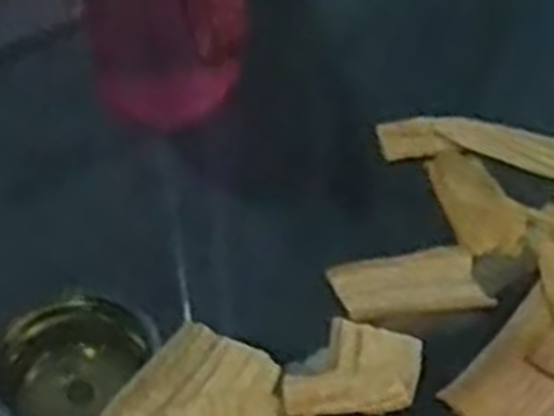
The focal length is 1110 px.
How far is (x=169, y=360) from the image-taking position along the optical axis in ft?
1.38

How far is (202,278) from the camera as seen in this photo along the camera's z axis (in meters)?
0.69

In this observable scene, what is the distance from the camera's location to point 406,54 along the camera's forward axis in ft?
2.34

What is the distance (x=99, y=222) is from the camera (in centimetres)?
64.3

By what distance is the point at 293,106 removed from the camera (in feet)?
2.23

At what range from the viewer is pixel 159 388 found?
1.348ft

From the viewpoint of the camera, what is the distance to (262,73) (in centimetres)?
65.1

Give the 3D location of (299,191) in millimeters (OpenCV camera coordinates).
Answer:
(14, -10, 717)

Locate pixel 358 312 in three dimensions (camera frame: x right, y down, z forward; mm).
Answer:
(31, 41, 430)

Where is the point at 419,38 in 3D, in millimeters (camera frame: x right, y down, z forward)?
(90, -107, 714)

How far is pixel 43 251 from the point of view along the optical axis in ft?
2.10

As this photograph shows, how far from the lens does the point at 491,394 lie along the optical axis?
0.40 meters
